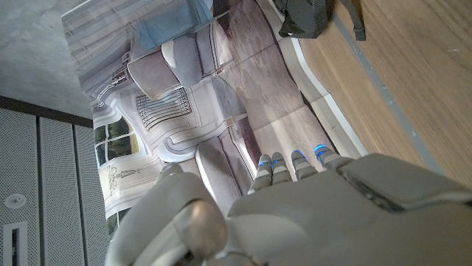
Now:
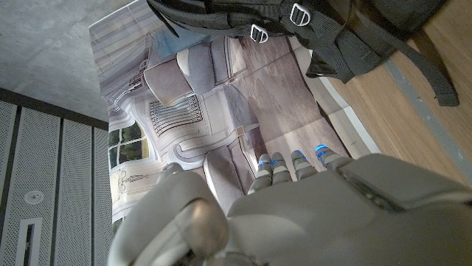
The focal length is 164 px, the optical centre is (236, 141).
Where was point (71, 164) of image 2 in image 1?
[53, 164]
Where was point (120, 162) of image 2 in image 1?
[109, 158]
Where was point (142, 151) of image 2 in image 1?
[131, 146]
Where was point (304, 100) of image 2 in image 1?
[289, 89]
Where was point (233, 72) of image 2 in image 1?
[220, 63]
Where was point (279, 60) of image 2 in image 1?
[264, 51]
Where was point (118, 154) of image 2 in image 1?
[106, 150]
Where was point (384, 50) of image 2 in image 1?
moved
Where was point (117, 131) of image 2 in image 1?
[103, 127]
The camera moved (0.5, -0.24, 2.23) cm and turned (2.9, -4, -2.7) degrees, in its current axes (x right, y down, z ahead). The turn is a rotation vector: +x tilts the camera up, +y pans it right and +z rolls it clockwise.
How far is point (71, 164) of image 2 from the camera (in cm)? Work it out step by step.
Match in image 1: (53, 164)
Lens distortion: small
Corrected for the turn = (53, 164) rotated by (-2.9, 4, 2.7) degrees = (75, 163)
Parallax in x = 75 - 71 = 4 px, too small to triangulate
Depth ≈ 113.4 cm
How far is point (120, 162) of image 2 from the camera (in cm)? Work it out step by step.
Match in image 1: (109, 158)
Lens distortion: small
Corrected for the turn = (109, 158) rotated by (-2.9, 4, 2.7) degrees = (125, 160)
Parallax in x = 125 - 120 = 5 px, too small to triangulate
Depth ≈ 65.6 cm
